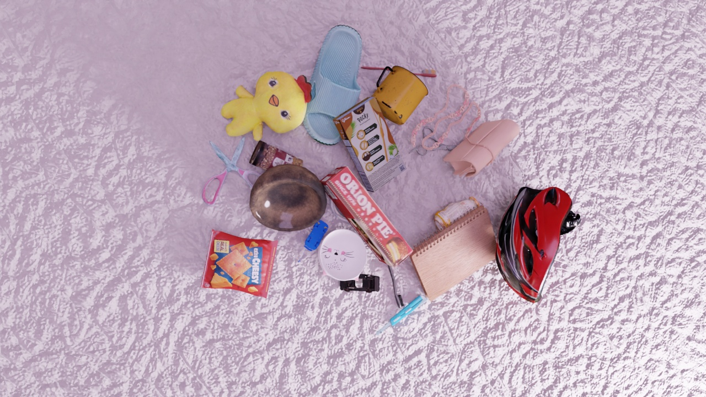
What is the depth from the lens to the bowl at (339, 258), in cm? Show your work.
Edge pixels: (342, 229), (342, 281)
Physical size parallel to the image plane ≈ 11.8 cm
Size in pixels = 281 - 229 = 52 px
Focal length ≈ 510 px
Distance from the camera = focal length · physical size / size in pixels = 510 · 11.8 / 52 = 115.7 cm
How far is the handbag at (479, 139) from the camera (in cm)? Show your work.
Edge pixels: (423, 118), (490, 163)
Physical size parallel to the image plane ≈ 18.4 cm
Size in pixels = √((490 - 423)² + (163 - 118)²) = 81 px
Distance from the camera = focal length · physical size / size in pixels = 510 · 18.4 / 81 = 115.9 cm
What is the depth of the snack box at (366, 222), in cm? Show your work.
Edge pixels: (331, 172), (400, 262)
Physical size parallel to the image plane ≈ 24.8 cm
Size in pixels = √((400 - 331)² + (262 - 172)²) = 113 px
Distance from the camera = focal length · physical size / size in pixels = 510 · 24.8 / 113 = 111.9 cm
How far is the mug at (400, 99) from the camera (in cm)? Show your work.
Edge pixels: (416, 75), (384, 116)
Physical size parallel to the image plane ≈ 11.7 cm
Size in pixels = √((416 - 384)² + (116 - 75)²) = 52 px
Distance from the camera = focal length · physical size / size in pixels = 510 · 11.7 / 52 = 114.8 cm
